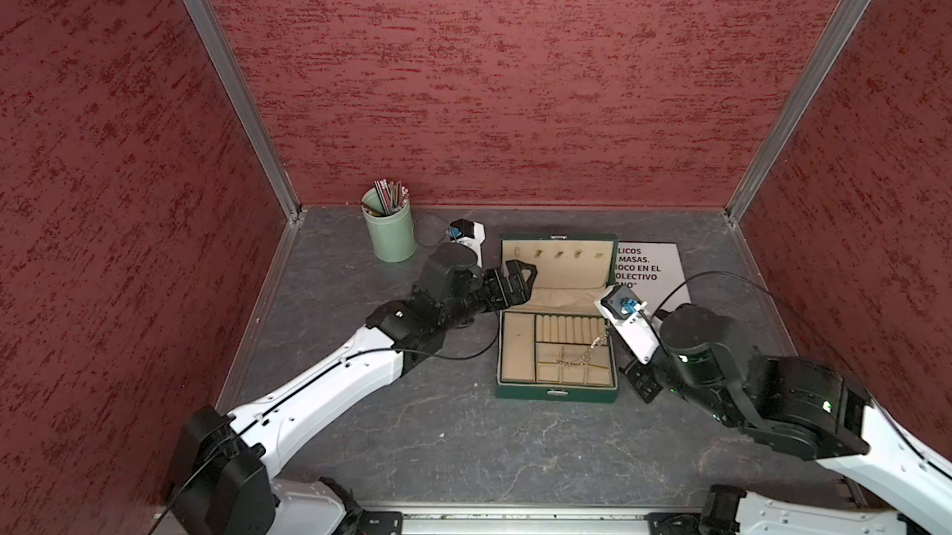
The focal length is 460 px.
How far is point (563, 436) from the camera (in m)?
0.863
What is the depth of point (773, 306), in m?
1.105
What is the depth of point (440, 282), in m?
0.573
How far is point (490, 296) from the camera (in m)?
0.691
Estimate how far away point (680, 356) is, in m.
0.438
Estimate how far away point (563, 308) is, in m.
0.974
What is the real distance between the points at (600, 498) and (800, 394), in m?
0.494
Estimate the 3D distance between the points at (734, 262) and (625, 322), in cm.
76.5
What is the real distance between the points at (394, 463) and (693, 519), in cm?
51.6
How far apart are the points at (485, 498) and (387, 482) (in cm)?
17.4
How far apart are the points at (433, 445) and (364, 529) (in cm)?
16.8
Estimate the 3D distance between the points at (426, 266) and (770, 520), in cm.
55.8
